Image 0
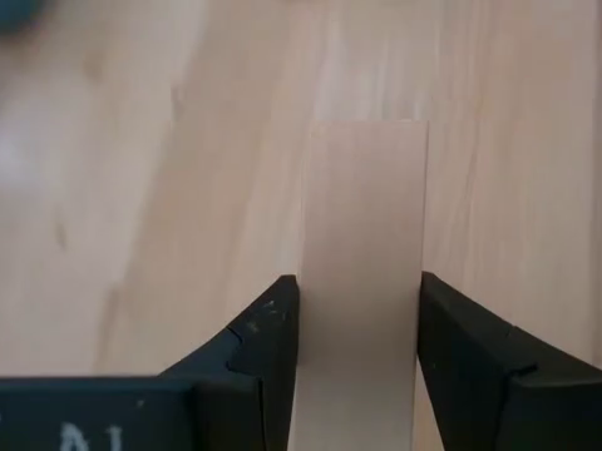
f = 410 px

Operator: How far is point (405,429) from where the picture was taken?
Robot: 98 millimetres
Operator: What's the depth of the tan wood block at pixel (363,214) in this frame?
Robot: 99 millimetres
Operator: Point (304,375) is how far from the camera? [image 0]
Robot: 101 millimetres
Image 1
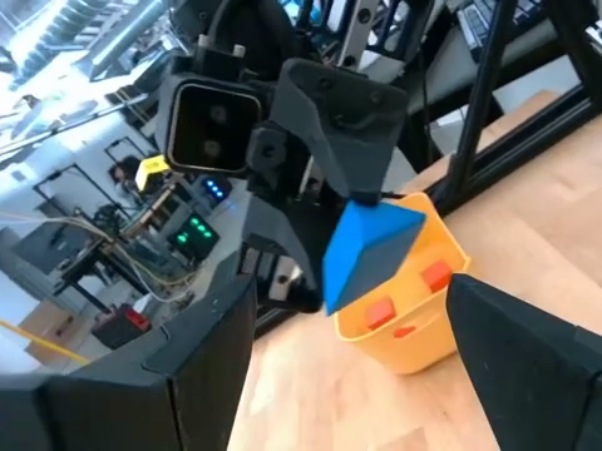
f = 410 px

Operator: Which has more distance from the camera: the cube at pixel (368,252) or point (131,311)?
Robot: Point (131,311)
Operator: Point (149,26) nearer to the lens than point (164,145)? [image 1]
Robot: No
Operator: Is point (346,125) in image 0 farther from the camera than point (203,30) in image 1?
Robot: No
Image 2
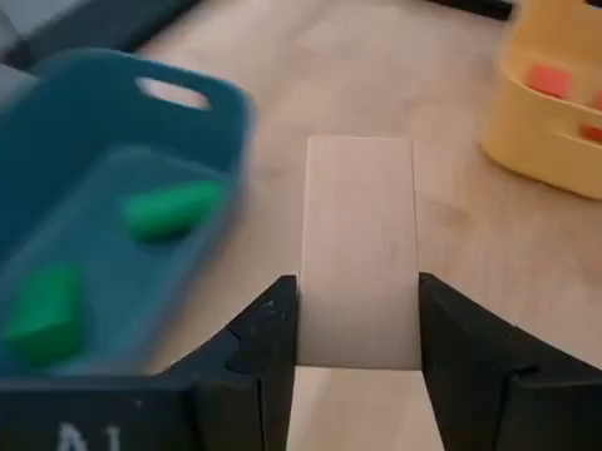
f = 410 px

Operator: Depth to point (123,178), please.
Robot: 307 millimetres
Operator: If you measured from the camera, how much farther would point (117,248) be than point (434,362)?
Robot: 189 millimetres
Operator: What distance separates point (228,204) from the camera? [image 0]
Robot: 177 millimetres
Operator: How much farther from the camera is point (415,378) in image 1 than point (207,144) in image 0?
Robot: 195 millimetres
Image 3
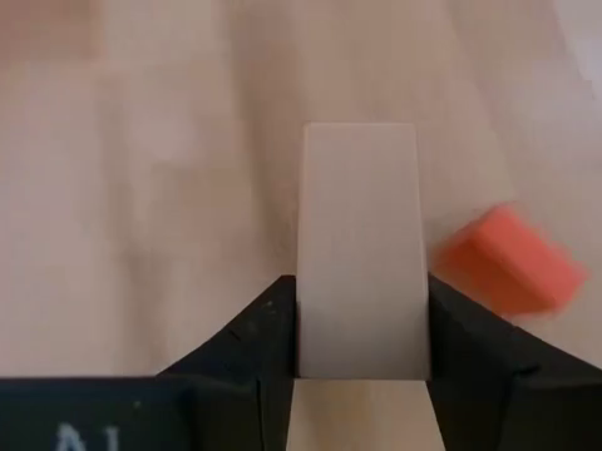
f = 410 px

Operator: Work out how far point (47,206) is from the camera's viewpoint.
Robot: 140 millimetres
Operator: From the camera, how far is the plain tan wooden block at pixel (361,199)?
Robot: 91 millimetres
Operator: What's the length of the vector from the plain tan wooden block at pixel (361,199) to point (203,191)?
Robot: 71 millimetres
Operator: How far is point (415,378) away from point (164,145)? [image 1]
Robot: 312 millimetres
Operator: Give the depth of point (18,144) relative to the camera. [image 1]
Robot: 4250 millimetres
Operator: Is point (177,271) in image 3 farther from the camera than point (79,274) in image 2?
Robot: No
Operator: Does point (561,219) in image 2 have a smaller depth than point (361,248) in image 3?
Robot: No
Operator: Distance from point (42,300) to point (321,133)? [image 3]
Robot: 104 millimetres
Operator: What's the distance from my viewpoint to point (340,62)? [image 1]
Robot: 184 millimetres
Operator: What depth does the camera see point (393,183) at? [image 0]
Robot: 98 millimetres
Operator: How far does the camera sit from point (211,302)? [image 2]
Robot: 252 millimetres
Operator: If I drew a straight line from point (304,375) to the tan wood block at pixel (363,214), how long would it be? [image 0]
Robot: 42 millimetres
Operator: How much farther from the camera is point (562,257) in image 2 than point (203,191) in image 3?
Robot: 128 millimetres
